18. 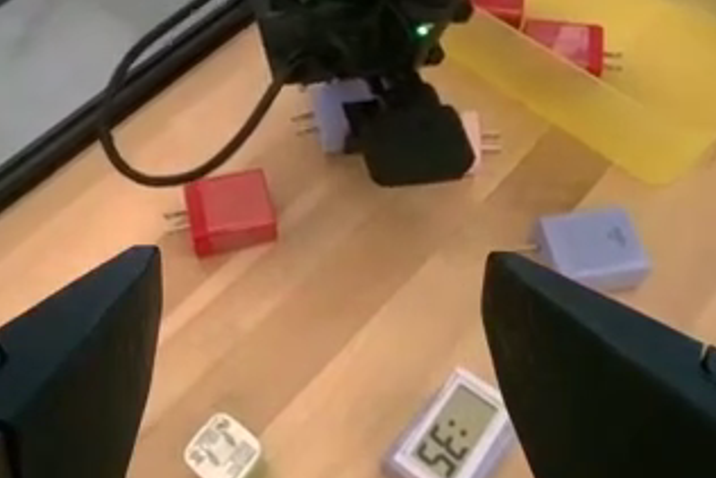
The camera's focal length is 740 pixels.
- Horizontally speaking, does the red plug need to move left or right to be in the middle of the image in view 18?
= right
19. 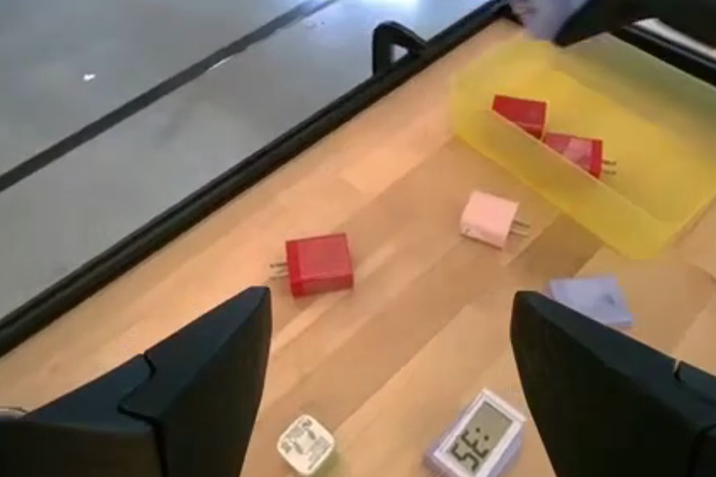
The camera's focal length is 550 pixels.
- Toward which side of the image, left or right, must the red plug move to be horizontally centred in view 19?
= left
